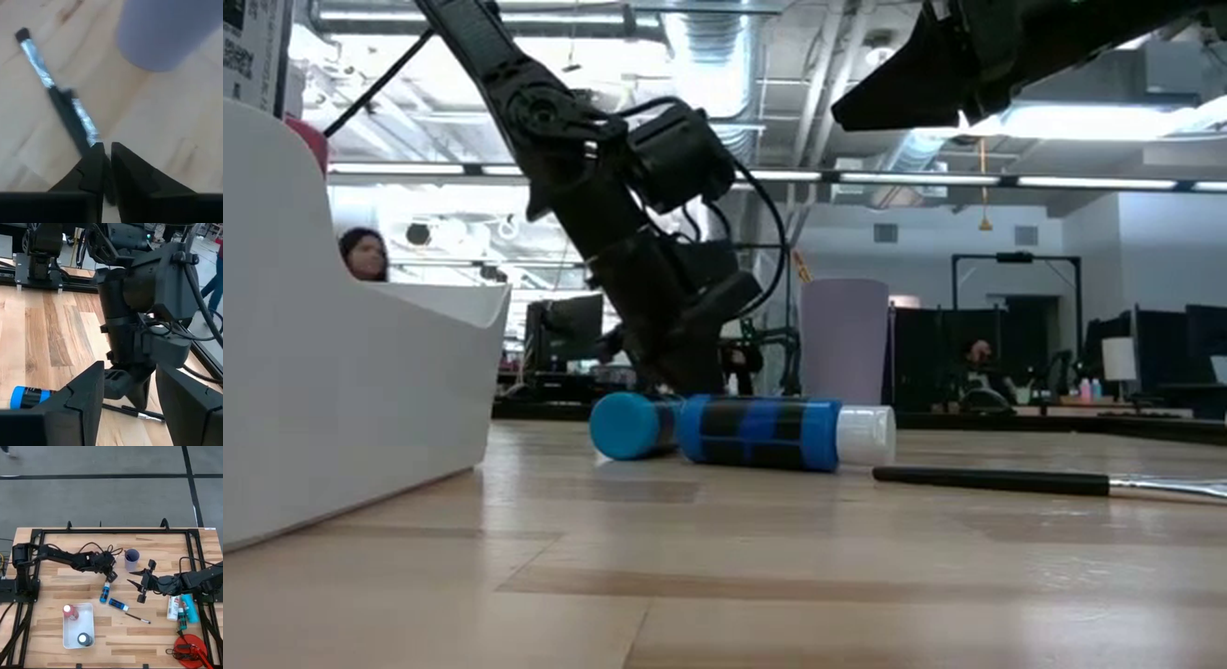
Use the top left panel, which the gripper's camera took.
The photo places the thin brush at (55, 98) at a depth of 0.130 meters.
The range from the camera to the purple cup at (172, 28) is 0.109 meters.
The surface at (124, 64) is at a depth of 0.150 meters.
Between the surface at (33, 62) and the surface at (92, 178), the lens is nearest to the surface at (92, 178).
